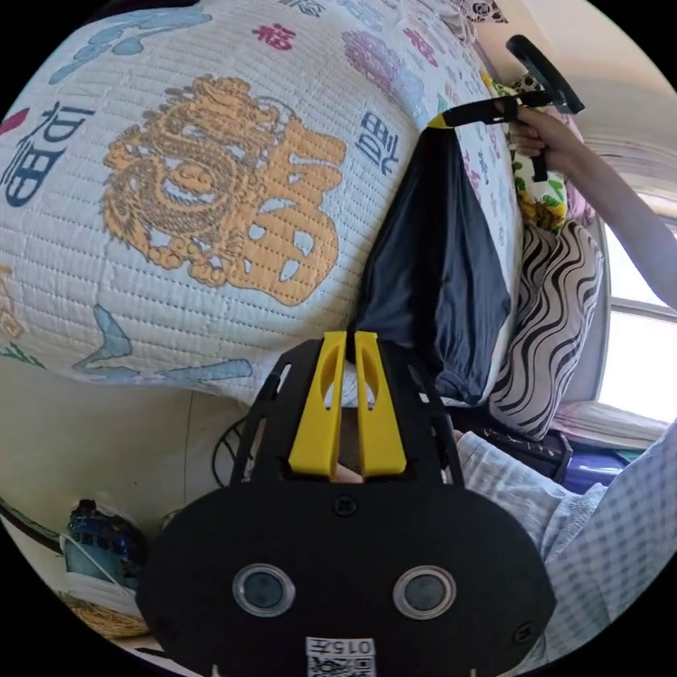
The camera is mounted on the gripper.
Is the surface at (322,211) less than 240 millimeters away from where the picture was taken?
Yes.

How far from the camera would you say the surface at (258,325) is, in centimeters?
Approximately 14.4 centimeters.

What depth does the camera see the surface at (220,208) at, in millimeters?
Approximately 114 millimeters.

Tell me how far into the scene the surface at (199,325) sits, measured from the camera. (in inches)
Approximately 4.7 inches.

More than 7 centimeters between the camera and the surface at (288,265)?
Yes.

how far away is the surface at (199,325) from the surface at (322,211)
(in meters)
Approximately 0.122 meters.

